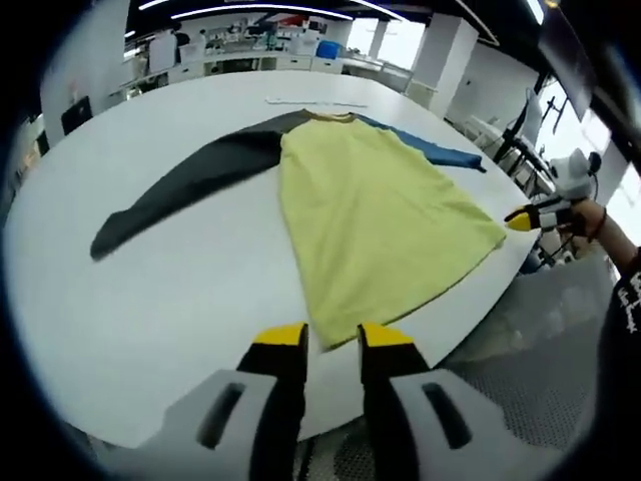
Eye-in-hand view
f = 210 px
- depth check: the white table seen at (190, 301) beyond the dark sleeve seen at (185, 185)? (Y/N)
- N
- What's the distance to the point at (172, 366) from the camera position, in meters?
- 0.105 meters
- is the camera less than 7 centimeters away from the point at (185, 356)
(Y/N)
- N
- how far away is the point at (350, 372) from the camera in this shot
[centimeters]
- 13.6 centimeters
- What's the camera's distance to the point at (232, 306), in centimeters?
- 15.0 centimeters
